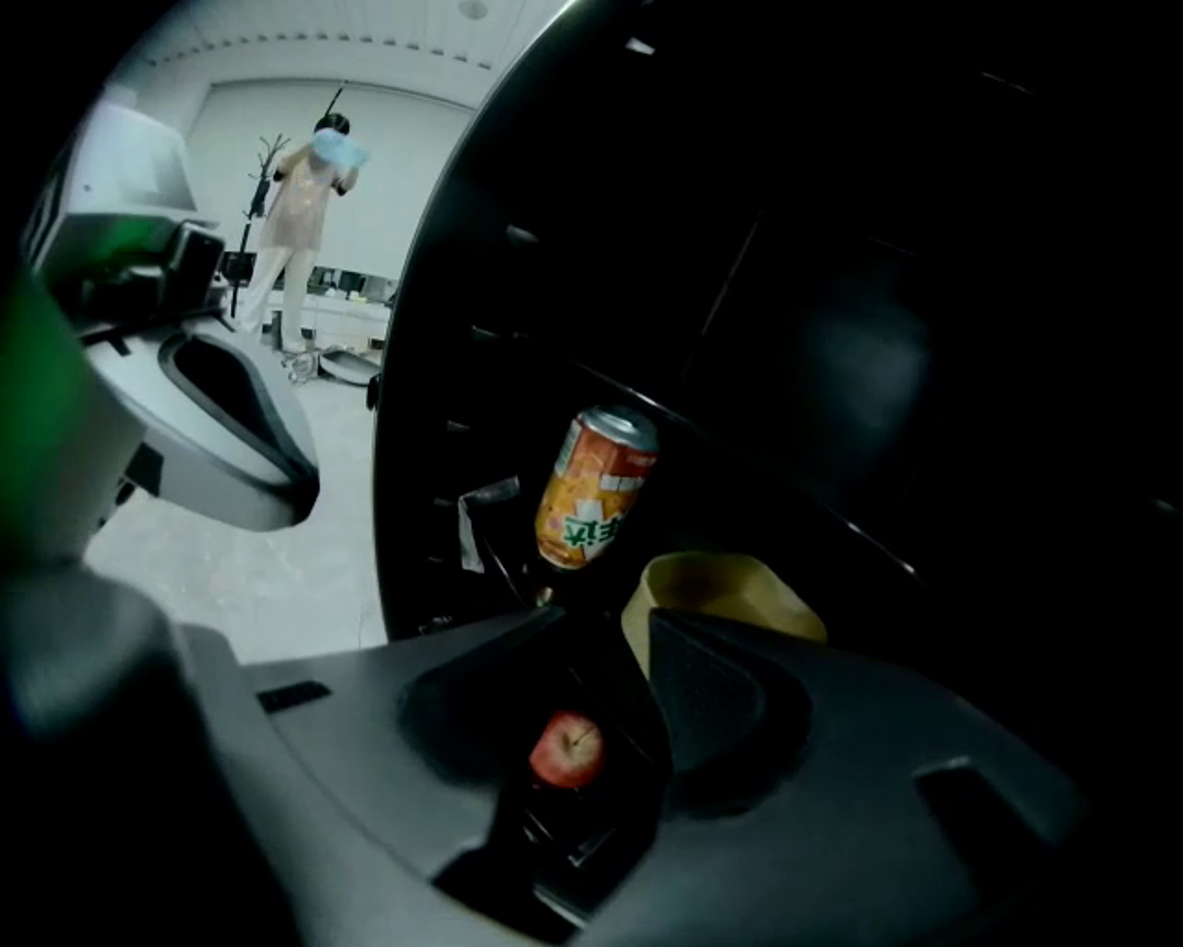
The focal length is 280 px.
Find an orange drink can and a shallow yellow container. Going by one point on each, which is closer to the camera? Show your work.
Orange drink can: at (597, 487), depth ≈ 17.1 cm
Shallow yellow container: at (723, 594), depth ≈ 22.6 cm
Depths: 17.1 < 22.6
Answer: orange drink can
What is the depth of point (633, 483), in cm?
17.6
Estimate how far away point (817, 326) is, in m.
0.225
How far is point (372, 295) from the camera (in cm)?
187.5
